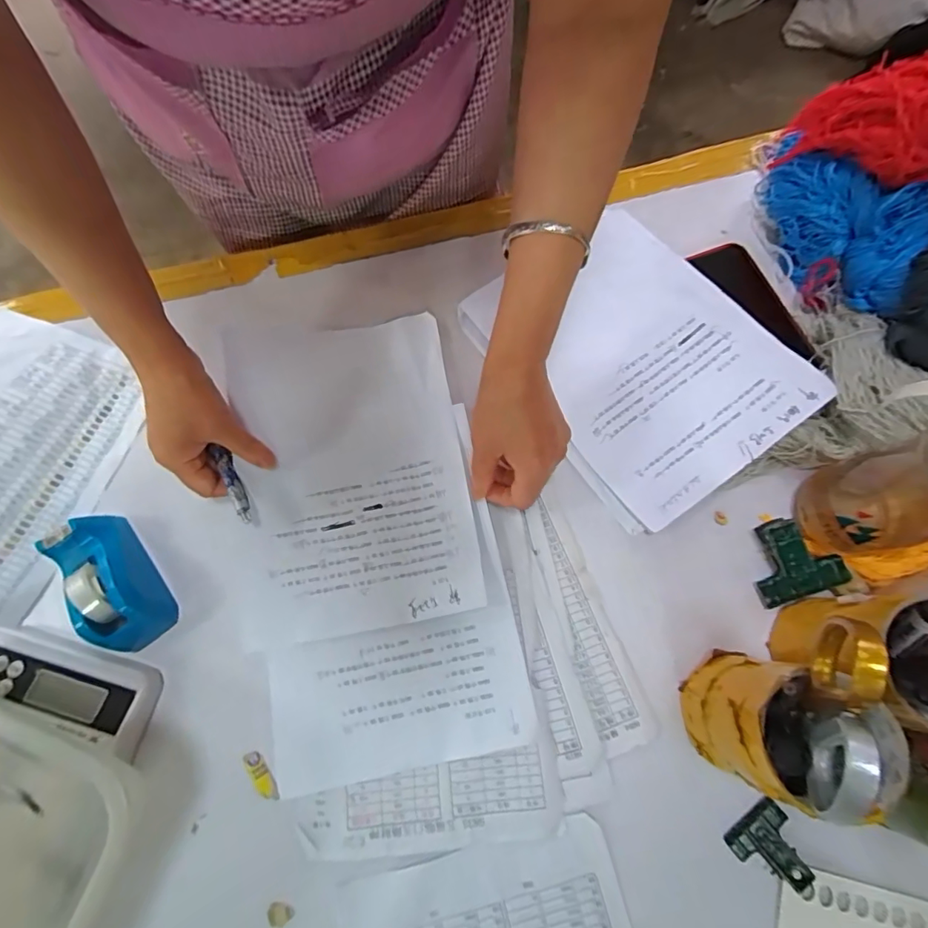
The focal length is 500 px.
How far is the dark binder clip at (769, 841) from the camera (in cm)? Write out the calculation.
Edge pixels: (737, 821), (811, 894)
Real size ≈ 7.6 cm
Apparent size = √((811 - 737)² + (894 - 821)²) = 104 px
Depth = focal length · real size / apparent size = 500 · 7.6 / 104 = 36.5 cm
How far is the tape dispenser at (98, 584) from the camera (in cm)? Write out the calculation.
Edge pixels: (70, 519), (144, 648)
Real size ≈ 12.4 cm
Apparent size = √((144 - 70)² + (648 - 519)²) = 149 px
Depth = focal length · real size / apparent size = 500 · 12.4 / 149 = 41.6 cm
